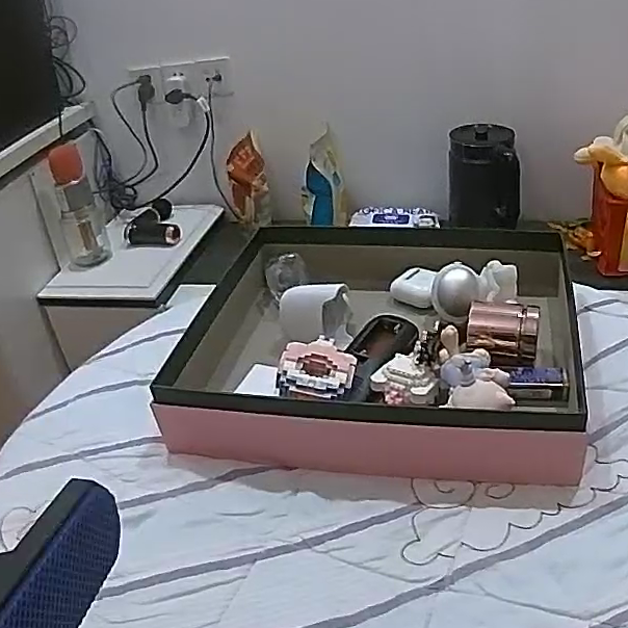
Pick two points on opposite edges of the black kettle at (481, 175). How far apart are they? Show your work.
Real size ≈ 14.2 cm
Edges: (448, 175), (520, 175)
Apparent size = 520 - 448 = 72 px
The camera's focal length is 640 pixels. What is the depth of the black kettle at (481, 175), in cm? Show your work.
Depth = focal length * real size / apparent size = 640 * 14.2 / 72 = 126.2 cm
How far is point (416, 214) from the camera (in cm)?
136.7
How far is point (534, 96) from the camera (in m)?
1.237
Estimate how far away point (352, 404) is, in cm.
37.6
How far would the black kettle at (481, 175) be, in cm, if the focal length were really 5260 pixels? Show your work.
Depth = focal length * real size / apparent size = 5260 * 14.2 / 72 = 1037.4 cm
